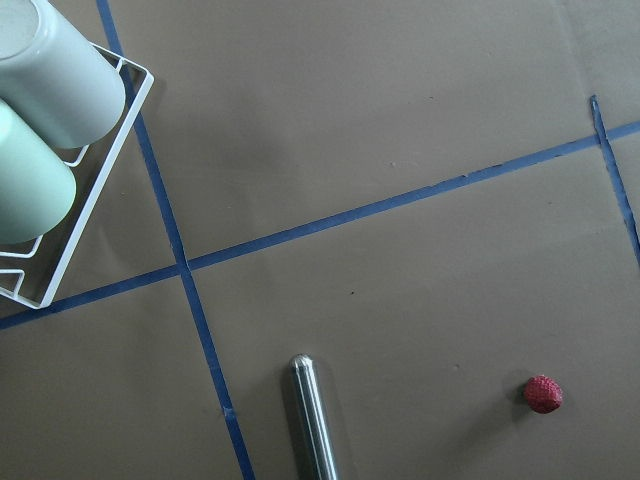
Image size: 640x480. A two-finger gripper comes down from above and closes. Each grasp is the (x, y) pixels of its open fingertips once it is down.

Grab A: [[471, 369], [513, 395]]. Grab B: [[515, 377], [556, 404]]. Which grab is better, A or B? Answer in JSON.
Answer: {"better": "B", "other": "misses"}

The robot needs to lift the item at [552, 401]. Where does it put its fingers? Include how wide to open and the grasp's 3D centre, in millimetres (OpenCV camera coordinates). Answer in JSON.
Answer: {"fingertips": [[495, 394], [575, 389]], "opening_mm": 72, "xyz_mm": [191, 132, 412]}

